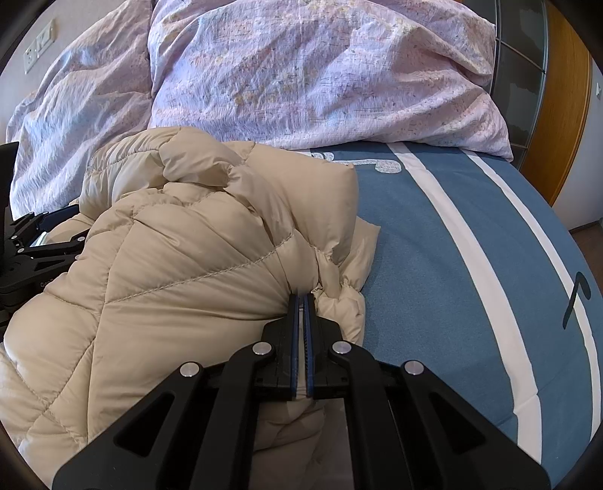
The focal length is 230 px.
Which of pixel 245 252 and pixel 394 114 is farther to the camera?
pixel 394 114

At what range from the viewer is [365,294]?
13.8 cm

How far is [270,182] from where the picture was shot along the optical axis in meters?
0.118

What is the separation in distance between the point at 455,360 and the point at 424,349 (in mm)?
23

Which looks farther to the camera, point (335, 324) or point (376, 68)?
point (376, 68)

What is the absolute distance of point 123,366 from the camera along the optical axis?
0.063 m

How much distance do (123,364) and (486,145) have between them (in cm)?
45.0

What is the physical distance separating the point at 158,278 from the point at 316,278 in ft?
0.246

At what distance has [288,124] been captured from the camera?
0.256m

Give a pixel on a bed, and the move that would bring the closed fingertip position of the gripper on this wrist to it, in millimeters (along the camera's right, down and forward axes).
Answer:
(433,234), offset (106, -45, 37)

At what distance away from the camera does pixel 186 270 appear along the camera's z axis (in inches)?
3.39

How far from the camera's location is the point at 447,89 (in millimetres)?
207

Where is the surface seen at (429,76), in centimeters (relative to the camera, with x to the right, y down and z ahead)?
(15.9, -20.8, 19.8)

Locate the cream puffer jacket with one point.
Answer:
(181, 264)

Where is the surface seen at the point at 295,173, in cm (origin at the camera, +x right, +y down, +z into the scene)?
(-0.3, -3.9, 12.3)

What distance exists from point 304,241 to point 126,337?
0.096 metres

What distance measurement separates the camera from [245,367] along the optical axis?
0.220 ft

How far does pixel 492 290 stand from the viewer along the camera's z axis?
12.6 cm

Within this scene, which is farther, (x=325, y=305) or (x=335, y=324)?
(x=325, y=305)
